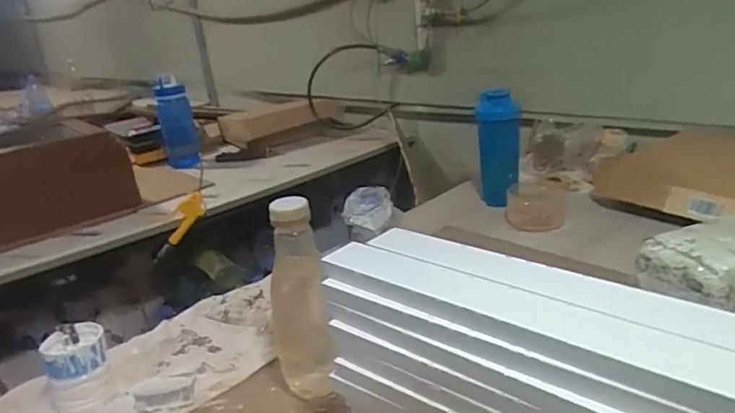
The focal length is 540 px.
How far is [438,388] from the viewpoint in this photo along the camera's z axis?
380 mm

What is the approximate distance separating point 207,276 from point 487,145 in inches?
40.64

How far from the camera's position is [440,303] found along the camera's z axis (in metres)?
0.369

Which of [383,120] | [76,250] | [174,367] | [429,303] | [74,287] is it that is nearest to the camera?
[429,303]

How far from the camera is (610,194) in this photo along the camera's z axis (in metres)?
1.075

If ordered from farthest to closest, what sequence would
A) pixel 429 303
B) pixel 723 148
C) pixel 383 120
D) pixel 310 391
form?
pixel 383 120
pixel 723 148
pixel 310 391
pixel 429 303

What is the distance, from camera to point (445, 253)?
44.2 centimetres

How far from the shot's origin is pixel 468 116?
1659 millimetres

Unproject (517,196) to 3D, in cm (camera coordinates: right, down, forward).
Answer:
(28.5, -1.9, 102.8)

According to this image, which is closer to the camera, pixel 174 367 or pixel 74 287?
pixel 174 367

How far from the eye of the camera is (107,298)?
1673 mm

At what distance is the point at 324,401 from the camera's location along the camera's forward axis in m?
0.605

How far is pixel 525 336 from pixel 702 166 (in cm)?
87.0

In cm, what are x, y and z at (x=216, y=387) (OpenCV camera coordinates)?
(-18.2, 21.9, 65.4)

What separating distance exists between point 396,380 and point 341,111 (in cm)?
197.8

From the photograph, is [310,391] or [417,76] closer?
[310,391]

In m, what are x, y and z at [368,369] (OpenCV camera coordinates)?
(0.001, 0.128, 0.423)

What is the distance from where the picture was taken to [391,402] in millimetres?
413

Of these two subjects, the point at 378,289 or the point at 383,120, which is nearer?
the point at 378,289

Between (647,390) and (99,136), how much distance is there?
1.790 m

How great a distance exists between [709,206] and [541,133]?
46.7 centimetres

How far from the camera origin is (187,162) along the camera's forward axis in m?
1.952

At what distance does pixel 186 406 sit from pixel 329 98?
188.3cm
